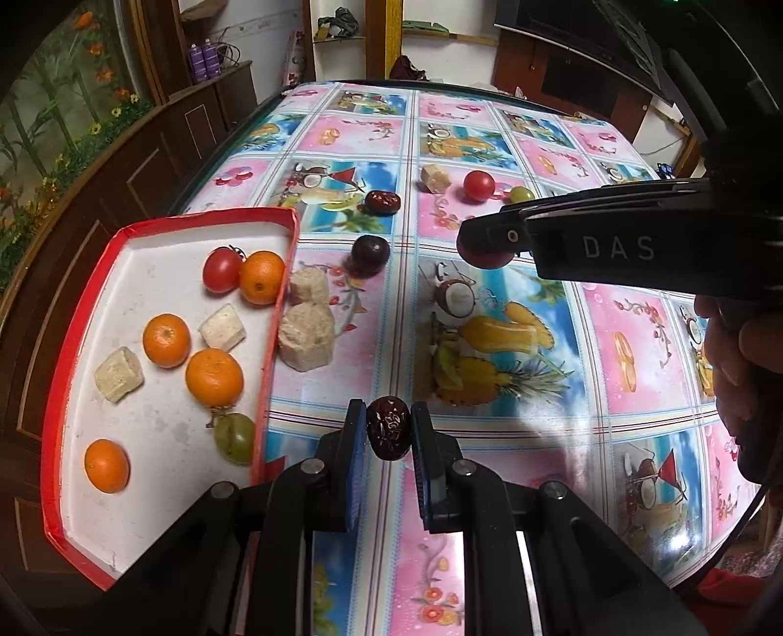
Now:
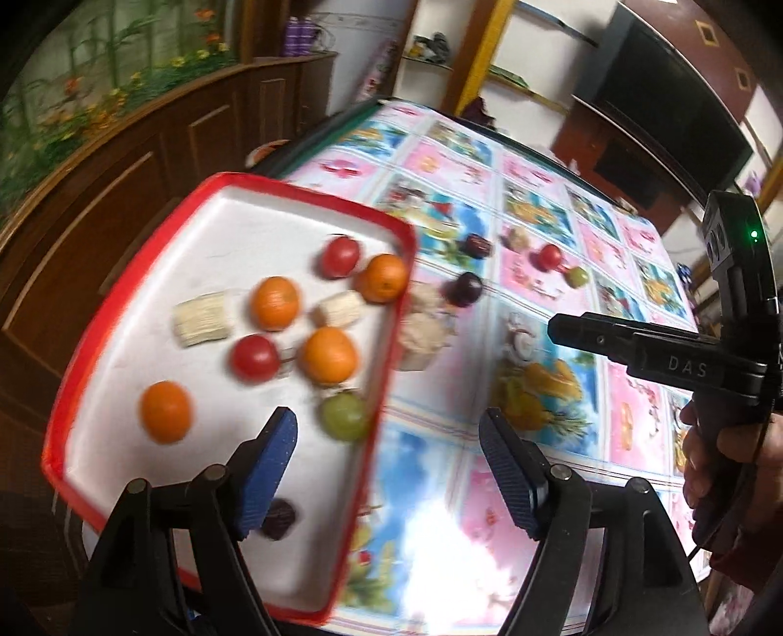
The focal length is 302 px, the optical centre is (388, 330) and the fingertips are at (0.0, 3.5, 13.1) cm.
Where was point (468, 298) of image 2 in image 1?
[374, 265]
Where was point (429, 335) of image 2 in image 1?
[310, 326]
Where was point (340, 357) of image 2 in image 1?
[213, 380]
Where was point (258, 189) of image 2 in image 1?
[152, 232]
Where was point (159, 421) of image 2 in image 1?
[100, 477]
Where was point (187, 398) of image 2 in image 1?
[116, 451]
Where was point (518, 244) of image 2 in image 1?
[434, 184]
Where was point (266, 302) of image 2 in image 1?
[151, 343]
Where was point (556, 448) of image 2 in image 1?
[524, 417]
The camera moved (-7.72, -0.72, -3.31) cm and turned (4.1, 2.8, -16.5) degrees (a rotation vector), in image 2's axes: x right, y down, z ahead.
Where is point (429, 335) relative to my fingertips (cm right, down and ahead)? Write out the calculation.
Same point in image 1: (310, 326)
Lens distortion: small
With the camera's turn undone = (310, 326) rotated by (-4.1, -2.8, 16.5) degrees = (296, 323)
Parallax in x = 296 - 429 = -133 px
Pixels from centre = 296 - 388 = -92 px
Depth = (focal length × move right - pixels from centre × move ahead) / parallax = (302 × (-7.72) - (-92) × (-3.31)) / (-133) = (-2331.44 - 304.52) / (-133) = -2635.96 / (-133) = 19.8 cm
Right of the camera = (x - centre x) × depth / focal length = (429 - 388) × 19.8 / 302 = 2.7 cm
Down from the camera = (y - centre y) × depth / focal length = (335 - 330) × 19.8 / 302 = 0.3 cm
Offset = (right, down, depth) - fingertips = (2.7, 0.3, 19.8) - (0.0, 3.5, 13.1) = (2.7, -3.2, 6.7) cm
Would the fingertips close on that exact spot? no
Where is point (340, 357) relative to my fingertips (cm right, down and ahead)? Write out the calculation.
Same point in image 1: (213, 380)
Lens distortion: too large to triangulate
Estimated depth ≈ 16.4 cm
Right of the camera = (x - centre x) × depth / focal length = (340 - 388) × 16.4 / 302 = -2.6 cm
Down from the camera = (y - centre y) × depth / focal length = (357 - 330) × 16.4 / 302 = 1.5 cm
Offset = (right, down, depth) - fingertips = (-2.6, 1.5, 16.4) - (0.0, 3.5, 13.1) = (-2.6, -2.0, 3.3) cm
Would the fingertips close on that exact spot? no
